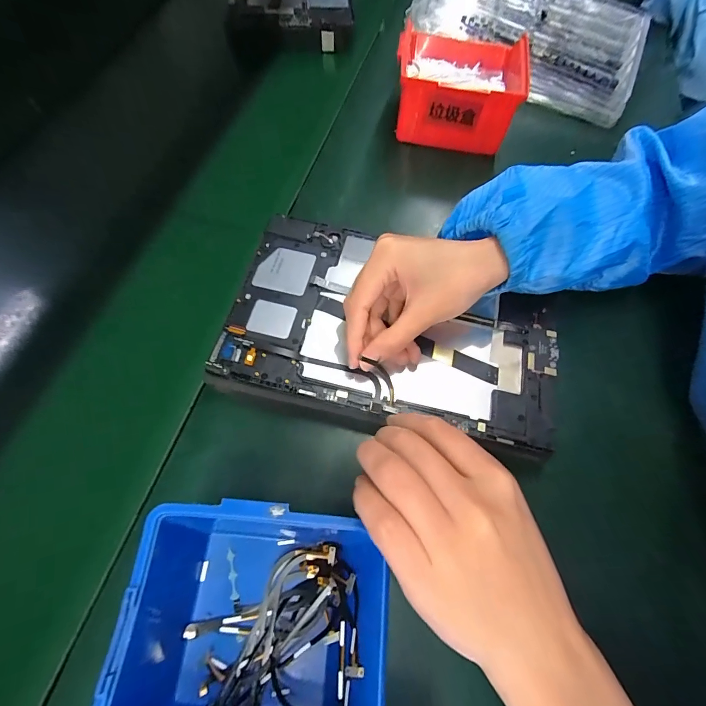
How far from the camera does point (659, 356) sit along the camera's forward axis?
0.301 m

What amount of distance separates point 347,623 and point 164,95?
74.3cm

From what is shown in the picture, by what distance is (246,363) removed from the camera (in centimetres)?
25.3

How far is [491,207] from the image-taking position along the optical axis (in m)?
0.244

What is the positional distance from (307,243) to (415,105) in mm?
193

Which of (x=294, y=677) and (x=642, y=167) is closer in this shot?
(x=294, y=677)

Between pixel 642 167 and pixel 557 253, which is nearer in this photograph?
pixel 557 253

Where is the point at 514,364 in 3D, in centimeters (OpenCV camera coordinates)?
(12.0, 0.9, 26.3)

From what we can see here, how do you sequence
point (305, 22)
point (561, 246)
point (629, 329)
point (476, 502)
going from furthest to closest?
point (305, 22) > point (629, 329) > point (561, 246) > point (476, 502)

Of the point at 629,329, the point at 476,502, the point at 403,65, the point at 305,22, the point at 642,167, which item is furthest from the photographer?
the point at 305,22

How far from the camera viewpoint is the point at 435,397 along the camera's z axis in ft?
1.182

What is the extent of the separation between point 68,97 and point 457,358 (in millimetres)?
669

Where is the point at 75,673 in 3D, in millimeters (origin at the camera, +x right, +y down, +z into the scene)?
(-157, 182, 201)

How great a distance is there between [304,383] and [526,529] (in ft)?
0.512

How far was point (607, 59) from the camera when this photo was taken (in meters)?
0.445

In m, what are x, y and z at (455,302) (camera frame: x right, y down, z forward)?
(0.067, -0.033, 0.232)

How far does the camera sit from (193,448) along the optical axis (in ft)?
0.843

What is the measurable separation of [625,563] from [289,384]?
27.7cm

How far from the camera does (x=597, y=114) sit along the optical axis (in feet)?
1.371

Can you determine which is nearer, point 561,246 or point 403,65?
point 561,246

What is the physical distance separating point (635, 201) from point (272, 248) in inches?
11.20

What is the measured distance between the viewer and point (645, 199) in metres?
0.269

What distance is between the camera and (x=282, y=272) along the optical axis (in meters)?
0.289
